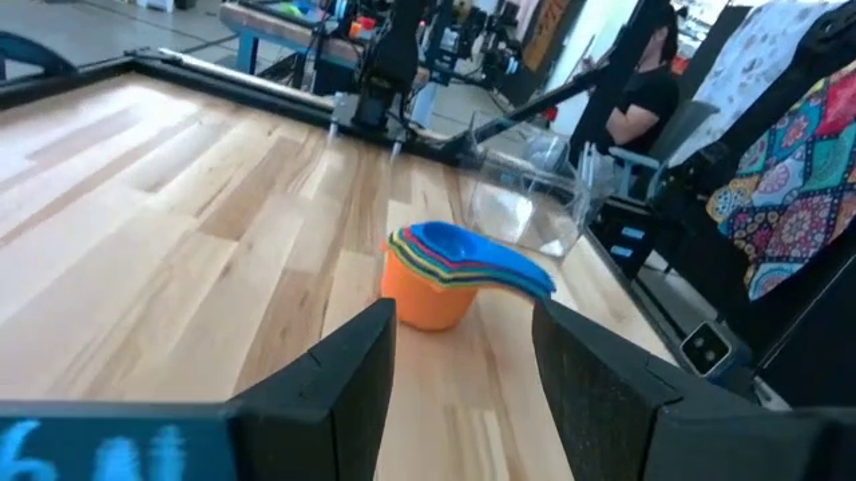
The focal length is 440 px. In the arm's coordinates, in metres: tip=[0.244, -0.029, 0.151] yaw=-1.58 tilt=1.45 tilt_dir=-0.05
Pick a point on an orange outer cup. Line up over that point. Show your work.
Orange outer cup: pixel (432, 307)
Where the gripper would land: below the image
Error right in the image ~ 0.032 m
Error up in the image ~ 0.199 m
Image right, in the arm's axes = (cos(yaw), sin(yaw)) = (cos(-1.58), sin(-1.58)) = (-0.009, -1.000)
Image up, in the arm's axes = (-sin(yaw), cos(yaw)) = (1.000, -0.009)
Move = error right * image right + error up * image up = 0.032 * (-0.009, -1.000) + 0.199 * (1.000, -0.009) = (0.199, -0.034) m
New position = tip + move = (0.244, -0.029) + (0.199, -0.034) = (0.443, -0.063) m
Distance to move = sqrt(0.199**2 + (-0.034)**2) = 0.202 m
Lined up before moving (within 0.02 m)? 0.202 >= 0.02, so no
